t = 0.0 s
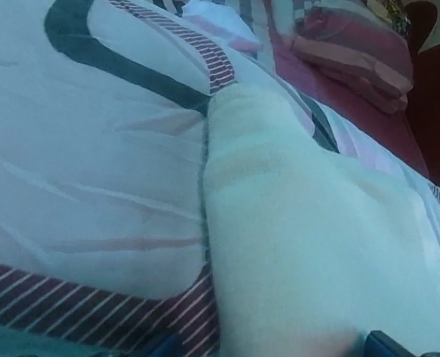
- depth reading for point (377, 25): 1157 mm
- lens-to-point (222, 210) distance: 184 mm
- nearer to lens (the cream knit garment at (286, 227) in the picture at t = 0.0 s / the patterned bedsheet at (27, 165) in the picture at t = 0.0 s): the patterned bedsheet
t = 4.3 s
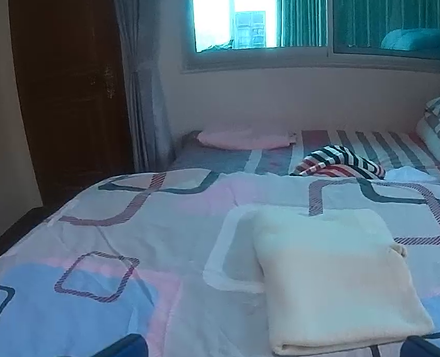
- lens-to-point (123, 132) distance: 2285 mm
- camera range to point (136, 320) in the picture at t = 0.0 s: 141 mm
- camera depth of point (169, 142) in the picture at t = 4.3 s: 2245 mm
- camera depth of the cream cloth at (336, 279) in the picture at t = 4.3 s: 409 mm
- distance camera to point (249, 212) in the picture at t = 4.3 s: 662 mm
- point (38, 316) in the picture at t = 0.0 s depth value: 121 mm
